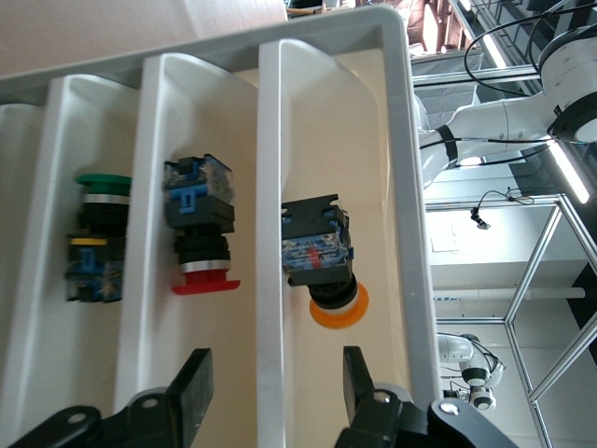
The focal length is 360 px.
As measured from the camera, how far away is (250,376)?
20.7 cm

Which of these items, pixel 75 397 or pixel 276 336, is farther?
pixel 75 397

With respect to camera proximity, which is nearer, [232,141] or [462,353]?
[232,141]

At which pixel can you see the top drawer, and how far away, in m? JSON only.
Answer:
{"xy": [392, 168], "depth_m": 0.161}

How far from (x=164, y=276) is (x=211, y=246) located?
0.028 meters

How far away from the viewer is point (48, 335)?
0.633 feet

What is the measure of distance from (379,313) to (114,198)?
0.167 meters

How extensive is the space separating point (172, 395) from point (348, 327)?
0.343 feet

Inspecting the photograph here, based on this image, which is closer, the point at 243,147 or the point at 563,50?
the point at 243,147

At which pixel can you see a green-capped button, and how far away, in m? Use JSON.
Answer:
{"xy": [98, 233], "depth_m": 0.209}

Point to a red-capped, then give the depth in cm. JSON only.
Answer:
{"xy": [201, 233], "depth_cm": 19.8}

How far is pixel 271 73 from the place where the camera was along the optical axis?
0.186m

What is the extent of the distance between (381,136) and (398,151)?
36 mm

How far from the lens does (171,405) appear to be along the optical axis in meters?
0.113

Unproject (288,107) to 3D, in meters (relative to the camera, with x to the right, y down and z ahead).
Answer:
(-0.007, -0.067, 0.202)

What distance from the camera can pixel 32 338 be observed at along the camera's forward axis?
18.6cm

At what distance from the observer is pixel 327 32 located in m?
0.187

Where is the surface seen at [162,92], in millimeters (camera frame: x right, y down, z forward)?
(-76, -75, 198)

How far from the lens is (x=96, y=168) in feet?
0.737

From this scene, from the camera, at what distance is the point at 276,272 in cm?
16.4
